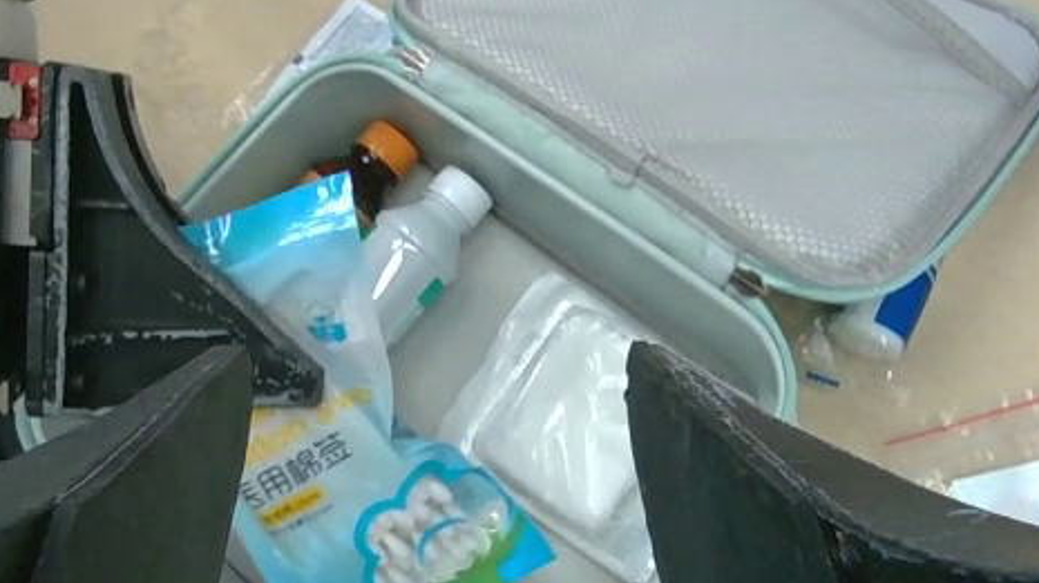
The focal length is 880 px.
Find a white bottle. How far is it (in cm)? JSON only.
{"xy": [412, 246], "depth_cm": 38.8}
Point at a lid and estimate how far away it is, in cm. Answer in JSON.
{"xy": [818, 99], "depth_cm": 35.9}
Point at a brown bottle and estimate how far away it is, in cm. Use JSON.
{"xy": [383, 155], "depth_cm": 41.8}
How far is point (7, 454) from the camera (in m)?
0.441
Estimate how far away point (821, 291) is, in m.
0.307
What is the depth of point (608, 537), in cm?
35.6
